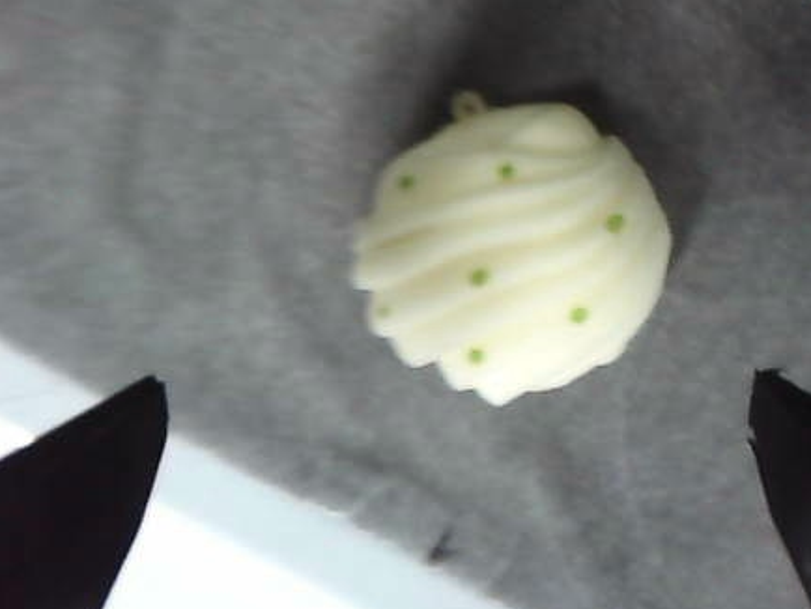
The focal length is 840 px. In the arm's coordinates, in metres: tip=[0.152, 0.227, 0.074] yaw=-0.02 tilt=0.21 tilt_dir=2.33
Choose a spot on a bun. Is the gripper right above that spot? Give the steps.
Bun: pixel (509, 249)
Spot straight below the gripper: (484, 339)
Gap right in the image ≈ 0.004 m
Gap up in the image ≈ 0.017 m
Image right, in the arm's axes = (cos(yaw), sin(yaw)) = (cos(-0.02), sin(-0.02)) = (1.000, -0.020)
Image up, in the arm's axes = (-sin(yaw), cos(yaw)) = (0.020, 1.000)
Move = gap right × image right + gap up × image up = 0.004 × (1.000, -0.020) + 0.017 × (0.020, 1.000) = (0.004, 0.017) m
Target = tip + move = (0.152, 0.227) + (0.004, 0.017) = (0.156, 0.244) m
Length of the move = √(0.004² + 0.017²) = 0.017 m
Lined up (within 0.02 m)? 0.017 < 0.02, so yes
